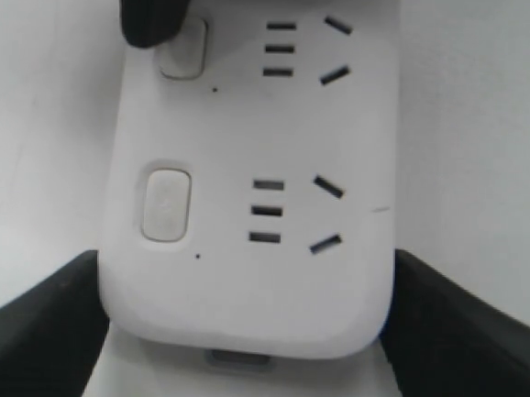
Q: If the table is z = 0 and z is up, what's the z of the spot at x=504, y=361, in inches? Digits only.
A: 2.1
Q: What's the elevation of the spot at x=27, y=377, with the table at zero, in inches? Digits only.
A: 2.1
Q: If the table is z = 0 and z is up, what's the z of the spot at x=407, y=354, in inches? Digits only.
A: 0.8
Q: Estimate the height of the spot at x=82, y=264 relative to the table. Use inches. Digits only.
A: 1.3
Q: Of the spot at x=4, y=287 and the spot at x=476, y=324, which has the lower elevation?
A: spot at x=4, y=287
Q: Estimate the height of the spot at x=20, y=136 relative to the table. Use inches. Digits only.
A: 0.0
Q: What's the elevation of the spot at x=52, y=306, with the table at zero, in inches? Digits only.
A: 1.8
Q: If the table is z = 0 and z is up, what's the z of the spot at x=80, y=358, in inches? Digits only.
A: 1.2
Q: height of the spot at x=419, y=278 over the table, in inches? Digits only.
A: 1.2
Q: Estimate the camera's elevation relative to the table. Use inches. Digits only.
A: 5.4
